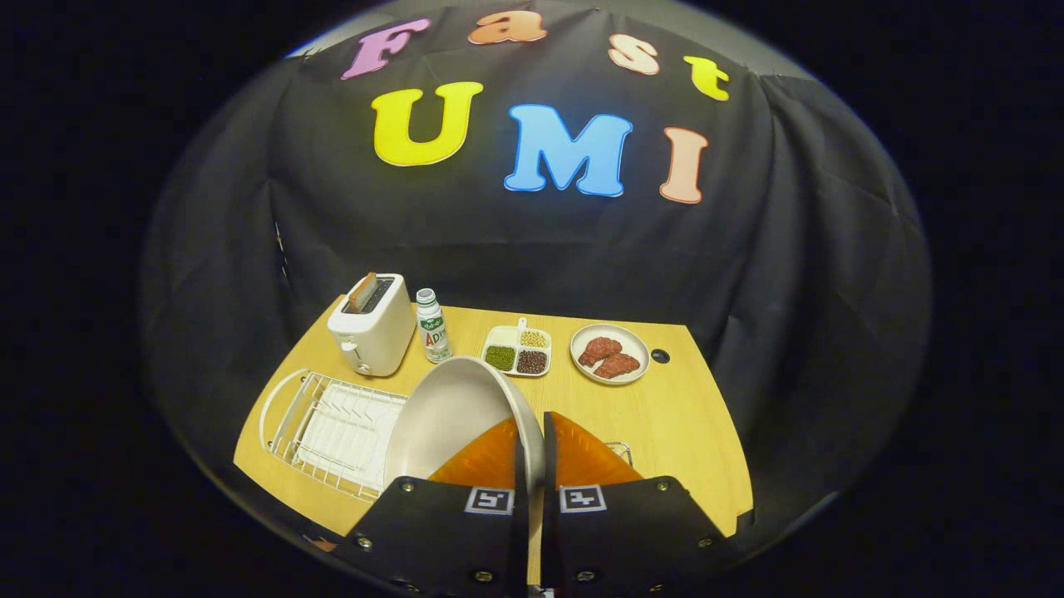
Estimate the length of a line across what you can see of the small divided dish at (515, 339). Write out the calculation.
Physical size ≈ 15.8 cm
Opposite edges: (485, 343), (551, 349)
Size in the image = sqrt((551 - 485)^2 + (349 - 343)^2) = 66 px
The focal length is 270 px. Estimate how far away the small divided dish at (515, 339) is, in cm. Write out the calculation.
Distance = focal length * physical size / size in the image = 270 * 15.8 / 66 = 64.6 cm
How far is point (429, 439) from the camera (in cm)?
21.0
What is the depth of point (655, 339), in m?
0.730
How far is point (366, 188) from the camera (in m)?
0.579
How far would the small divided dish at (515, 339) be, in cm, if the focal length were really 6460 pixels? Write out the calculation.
Distance = focal length * physical size / size in the image = 6460 * 15.8 / 66 = 1546.5 cm
